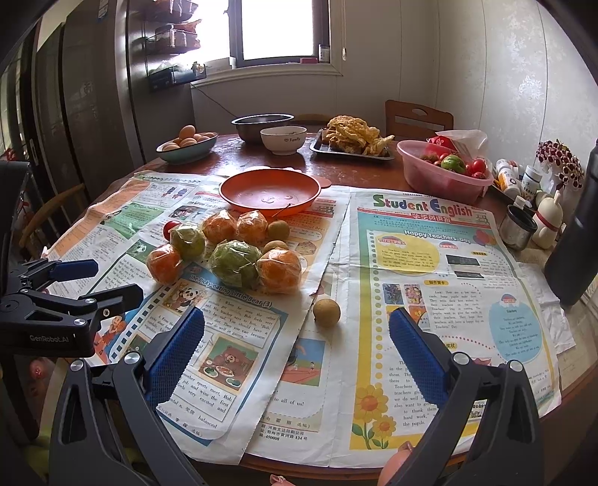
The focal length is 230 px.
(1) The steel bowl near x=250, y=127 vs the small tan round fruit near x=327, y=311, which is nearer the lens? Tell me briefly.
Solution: the small tan round fruit
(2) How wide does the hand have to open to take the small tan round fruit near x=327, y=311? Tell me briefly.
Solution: Around 22 mm across.
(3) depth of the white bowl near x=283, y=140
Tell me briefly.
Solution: The white bowl near x=283, y=140 sits about 483 mm away.
